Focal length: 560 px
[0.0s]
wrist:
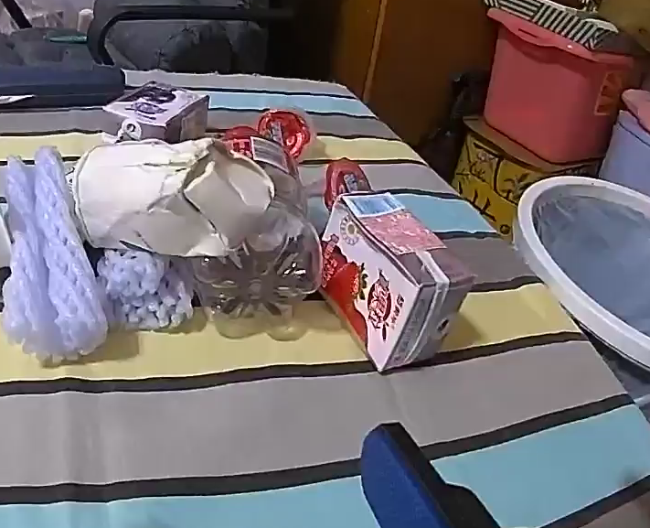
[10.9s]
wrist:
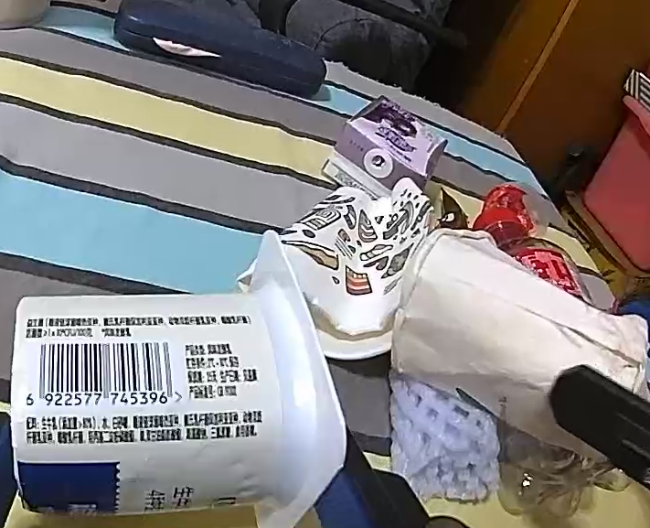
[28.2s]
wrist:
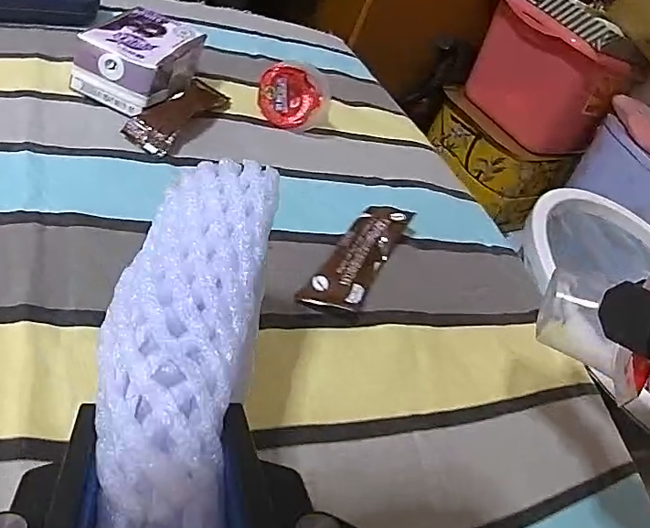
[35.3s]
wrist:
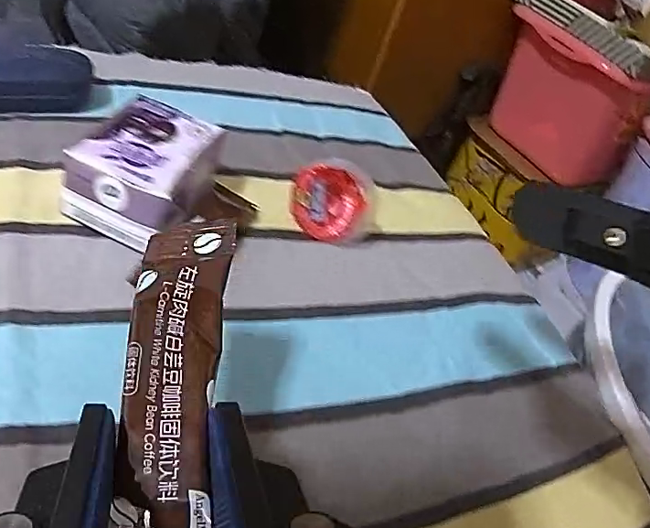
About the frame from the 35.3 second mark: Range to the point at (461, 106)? 82.7 centimetres
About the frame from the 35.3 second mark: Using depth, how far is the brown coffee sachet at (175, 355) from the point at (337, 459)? 9.8 centimetres
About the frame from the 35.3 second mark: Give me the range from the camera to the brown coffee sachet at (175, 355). 12.5 centimetres
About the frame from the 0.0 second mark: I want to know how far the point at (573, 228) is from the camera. 49.3 centimetres
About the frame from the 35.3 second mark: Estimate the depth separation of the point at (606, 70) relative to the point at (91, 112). 34.5 centimetres
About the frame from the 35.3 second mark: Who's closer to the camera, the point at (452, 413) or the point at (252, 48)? the point at (452, 413)
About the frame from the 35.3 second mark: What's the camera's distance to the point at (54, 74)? 28.5 centimetres
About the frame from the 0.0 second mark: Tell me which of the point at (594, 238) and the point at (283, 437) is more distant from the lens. the point at (594, 238)
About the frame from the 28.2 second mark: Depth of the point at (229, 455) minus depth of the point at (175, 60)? -19.1 centimetres
